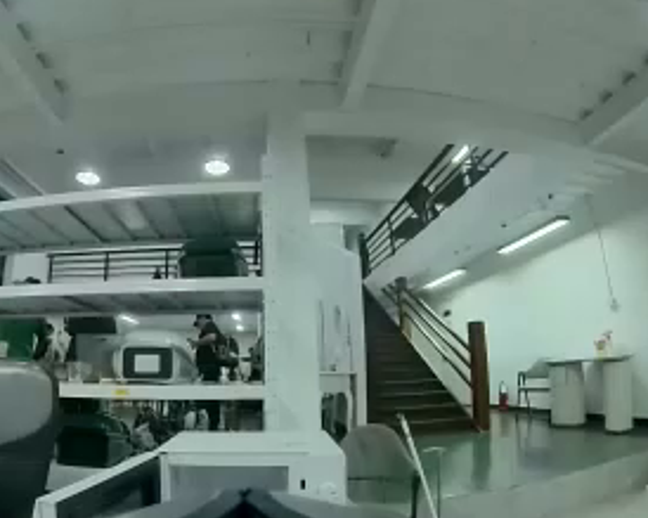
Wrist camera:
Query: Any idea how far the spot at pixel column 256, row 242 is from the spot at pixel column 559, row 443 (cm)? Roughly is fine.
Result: Approximately 316 centimetres
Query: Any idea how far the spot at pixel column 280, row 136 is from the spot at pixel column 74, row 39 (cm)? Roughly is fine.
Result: Approximately 133 centimetres
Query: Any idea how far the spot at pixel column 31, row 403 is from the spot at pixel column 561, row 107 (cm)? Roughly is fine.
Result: Approximately 333 centimetres
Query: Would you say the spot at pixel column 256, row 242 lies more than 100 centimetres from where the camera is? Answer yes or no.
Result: Yes
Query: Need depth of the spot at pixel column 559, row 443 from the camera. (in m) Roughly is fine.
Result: Approximately 2.78 metres
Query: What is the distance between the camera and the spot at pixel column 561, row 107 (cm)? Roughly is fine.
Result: Approximately 253 centimetres
